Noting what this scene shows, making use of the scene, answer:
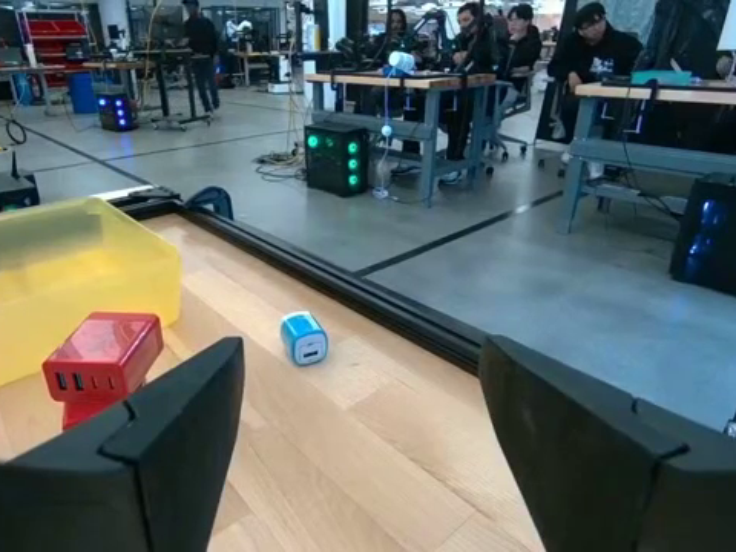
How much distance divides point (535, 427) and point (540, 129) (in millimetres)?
4838

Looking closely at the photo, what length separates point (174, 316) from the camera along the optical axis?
0.450 metres

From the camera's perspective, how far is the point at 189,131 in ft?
16.529

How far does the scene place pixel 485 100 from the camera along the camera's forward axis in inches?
138.34

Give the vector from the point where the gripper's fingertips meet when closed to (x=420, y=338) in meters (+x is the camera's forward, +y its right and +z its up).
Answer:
(0.314, 0.043, -0.034)

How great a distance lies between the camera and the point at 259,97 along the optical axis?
5802 millimetres

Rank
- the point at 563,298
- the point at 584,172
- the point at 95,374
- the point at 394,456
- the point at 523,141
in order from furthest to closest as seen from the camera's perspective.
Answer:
1. the point at 523,141
2. the point at 584,172
3. the point at 563,298
4. the point at 394,456
5. the point at 95,374

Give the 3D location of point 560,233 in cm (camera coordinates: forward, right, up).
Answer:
(293.1, 108.2, 24.0)

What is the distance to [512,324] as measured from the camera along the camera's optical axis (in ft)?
6.666

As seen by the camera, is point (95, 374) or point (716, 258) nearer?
point (95, 374)

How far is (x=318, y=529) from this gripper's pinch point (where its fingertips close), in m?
0.192

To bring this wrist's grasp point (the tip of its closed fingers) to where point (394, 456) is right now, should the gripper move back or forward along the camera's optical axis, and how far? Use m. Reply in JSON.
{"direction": "forward", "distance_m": 0.201}

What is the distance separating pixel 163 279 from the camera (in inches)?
16.82

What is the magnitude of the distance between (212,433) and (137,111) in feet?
19.249

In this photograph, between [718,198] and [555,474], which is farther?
[718,198]

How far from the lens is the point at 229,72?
550.2 cm

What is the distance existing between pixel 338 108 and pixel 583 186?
176.0cm

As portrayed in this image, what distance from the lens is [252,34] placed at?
5.165 m

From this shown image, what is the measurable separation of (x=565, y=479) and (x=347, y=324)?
0.375 metres

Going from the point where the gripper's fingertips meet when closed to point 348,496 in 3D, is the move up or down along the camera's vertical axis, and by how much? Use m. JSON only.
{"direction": "down", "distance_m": 0.106}

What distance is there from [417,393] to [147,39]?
17.315 feet

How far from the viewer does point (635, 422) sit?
0.070 metres

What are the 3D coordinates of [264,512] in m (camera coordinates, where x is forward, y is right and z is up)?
(0.268, -0.057, -0.129)

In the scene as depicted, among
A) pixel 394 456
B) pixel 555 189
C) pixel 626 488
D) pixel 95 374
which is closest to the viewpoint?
pixel 626 488

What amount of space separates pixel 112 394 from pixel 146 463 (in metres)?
0.233

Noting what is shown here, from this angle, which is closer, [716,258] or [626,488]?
[626,488]

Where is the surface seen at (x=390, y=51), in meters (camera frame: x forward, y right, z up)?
(3.439, 0.146, 1.545)
